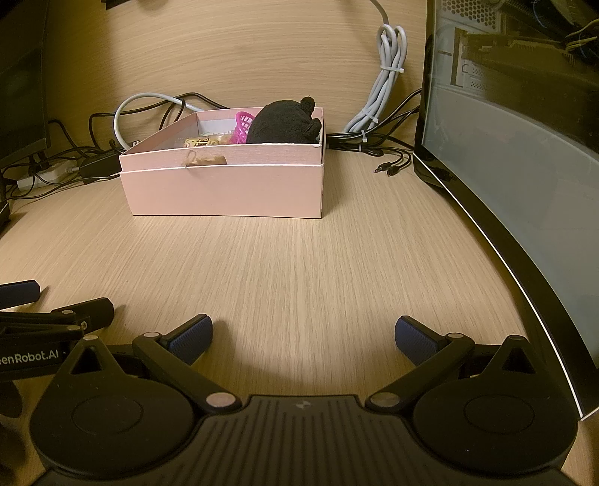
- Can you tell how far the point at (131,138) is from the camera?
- approx. 15.2 inches
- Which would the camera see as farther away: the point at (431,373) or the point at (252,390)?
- the point at (252,390)
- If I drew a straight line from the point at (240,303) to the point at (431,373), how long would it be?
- approx. 4.9 inches
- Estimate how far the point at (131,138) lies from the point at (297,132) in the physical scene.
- approx. 13.1 inches
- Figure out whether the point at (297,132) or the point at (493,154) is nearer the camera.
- the point at (493,154)
